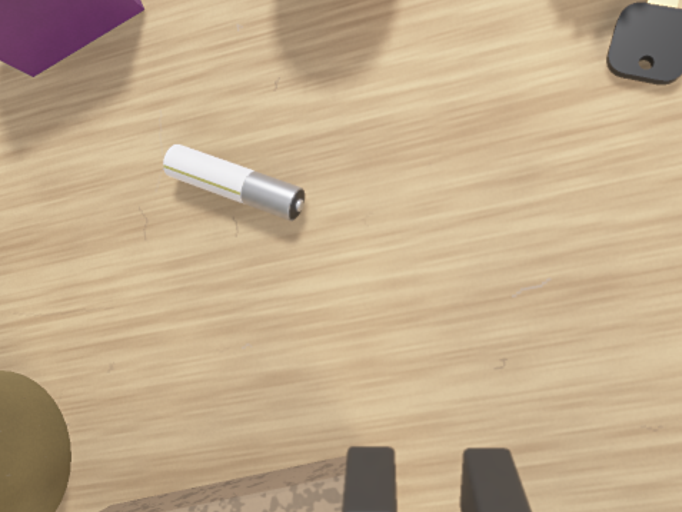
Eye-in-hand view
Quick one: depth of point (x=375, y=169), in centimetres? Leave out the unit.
16.7
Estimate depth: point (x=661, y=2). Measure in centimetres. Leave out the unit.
14.7
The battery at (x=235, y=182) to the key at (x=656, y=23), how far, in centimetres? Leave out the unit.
12.6
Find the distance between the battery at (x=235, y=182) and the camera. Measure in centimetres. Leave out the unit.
16.6
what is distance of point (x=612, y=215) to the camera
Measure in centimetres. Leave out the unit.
14.8
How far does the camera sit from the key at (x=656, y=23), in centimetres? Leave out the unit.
14.6
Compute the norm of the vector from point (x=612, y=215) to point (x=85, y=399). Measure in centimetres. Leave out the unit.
17.1
